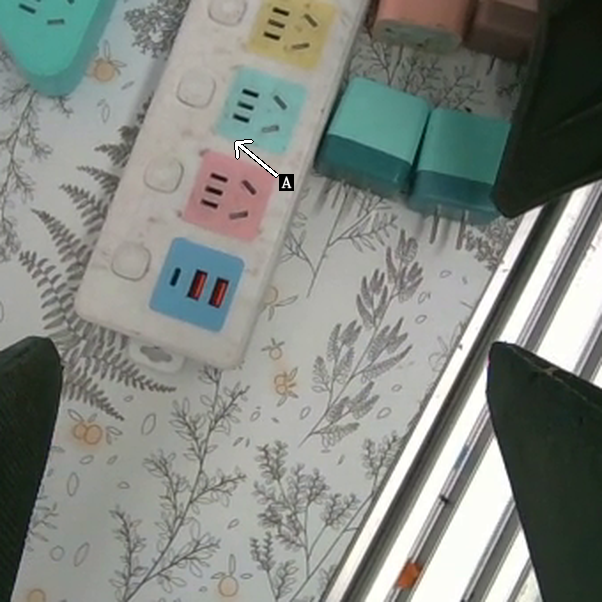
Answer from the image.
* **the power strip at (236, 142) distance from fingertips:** 18 cm.
